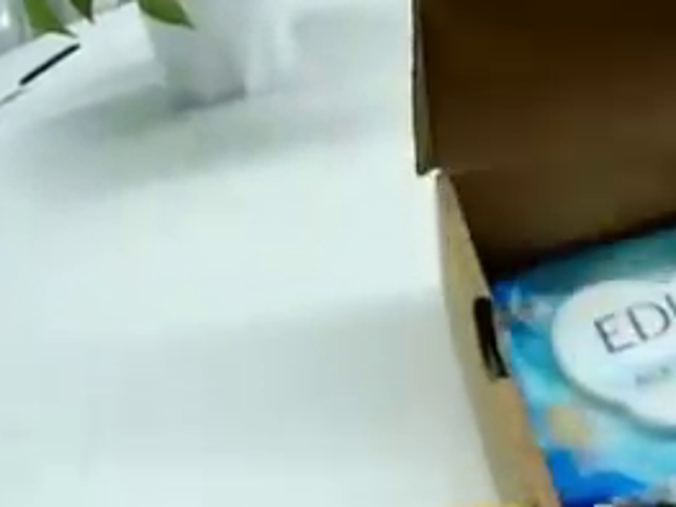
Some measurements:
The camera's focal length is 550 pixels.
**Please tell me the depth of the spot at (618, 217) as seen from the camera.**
21.0 centimeters

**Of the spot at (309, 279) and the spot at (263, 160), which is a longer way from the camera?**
the spot at (263, 160)

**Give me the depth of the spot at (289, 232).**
33.3 centimeters

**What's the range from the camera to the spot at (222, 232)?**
34.7 centimeters

